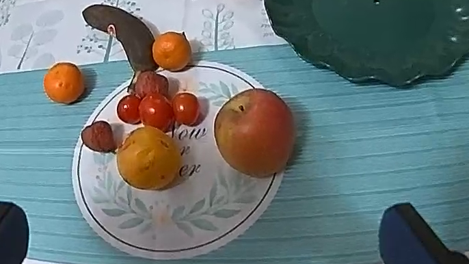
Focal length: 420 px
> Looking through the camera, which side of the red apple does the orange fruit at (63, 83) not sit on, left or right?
right
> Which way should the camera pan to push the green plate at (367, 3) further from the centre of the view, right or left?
left
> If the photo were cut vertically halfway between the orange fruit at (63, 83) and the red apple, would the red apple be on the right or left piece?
right
